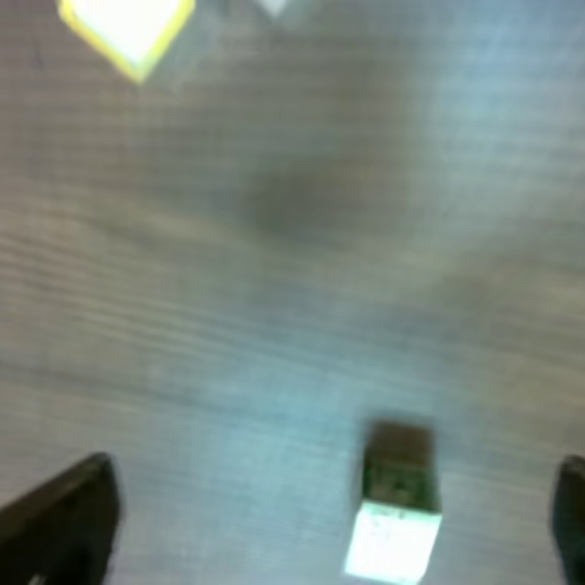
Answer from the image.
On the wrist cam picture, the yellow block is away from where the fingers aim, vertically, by 8 cm up.
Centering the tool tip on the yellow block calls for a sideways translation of 6 cm left.
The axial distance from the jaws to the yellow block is 9 cm.
